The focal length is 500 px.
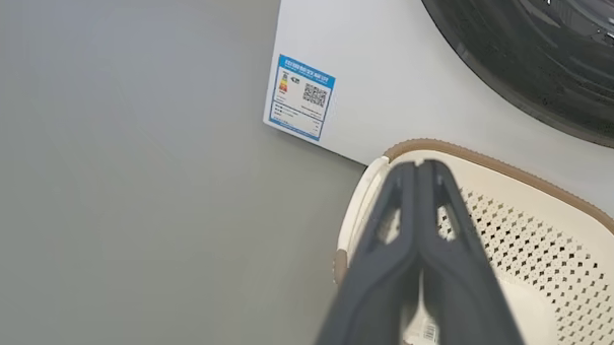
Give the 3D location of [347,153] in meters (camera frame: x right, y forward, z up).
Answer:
(0.047, 0.602, 0.022)

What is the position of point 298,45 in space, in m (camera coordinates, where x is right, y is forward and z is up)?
(-0.010, 0.507, 0.128)

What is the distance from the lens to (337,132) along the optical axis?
582 mm

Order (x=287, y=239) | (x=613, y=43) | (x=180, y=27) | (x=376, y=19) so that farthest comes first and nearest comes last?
(x=180, y=27), (x=287, y=239), (x=376, y=19), (x=613, y=43)

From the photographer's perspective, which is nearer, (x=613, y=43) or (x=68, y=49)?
(x=613, y=43)

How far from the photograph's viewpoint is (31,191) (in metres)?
0.56

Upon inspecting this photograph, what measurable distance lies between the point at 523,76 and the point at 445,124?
12.5cm

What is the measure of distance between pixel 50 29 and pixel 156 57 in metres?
0.13

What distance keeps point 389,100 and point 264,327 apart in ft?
0.80

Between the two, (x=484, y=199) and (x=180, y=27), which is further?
(x=180, y=27)

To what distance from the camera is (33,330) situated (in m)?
0.49

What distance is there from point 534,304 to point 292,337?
0.861 feet

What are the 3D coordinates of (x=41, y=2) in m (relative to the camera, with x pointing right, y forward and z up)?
(-0.340, 0.705, 0.223)

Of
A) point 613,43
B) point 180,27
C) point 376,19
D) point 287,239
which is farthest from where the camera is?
point 180,27

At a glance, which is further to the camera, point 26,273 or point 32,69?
point 32,69

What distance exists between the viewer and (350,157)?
608mm

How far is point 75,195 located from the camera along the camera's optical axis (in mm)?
559

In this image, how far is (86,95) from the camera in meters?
0.63

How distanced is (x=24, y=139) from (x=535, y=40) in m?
0.52

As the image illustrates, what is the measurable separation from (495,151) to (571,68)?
0.491ft

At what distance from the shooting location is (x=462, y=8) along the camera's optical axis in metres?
0.37

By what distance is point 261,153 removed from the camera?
620 millimetres

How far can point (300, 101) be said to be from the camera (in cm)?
56.7
